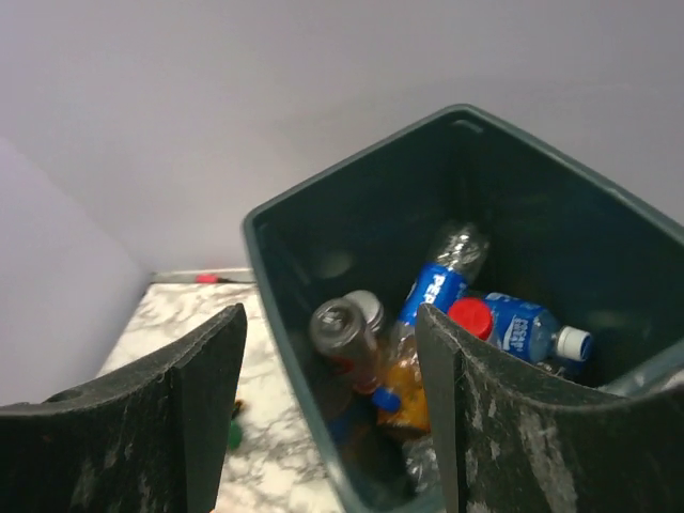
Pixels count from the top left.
sideways offset of the blue cap at pixel <386, 400> from fingertips: Right: 50 millimeters.
the red cap at pixel <468, 312> separation from fingertips: 173 millimeters.
remaining fingertip advance to the blue cap at pixel <386, 400>: 93 millimeters.
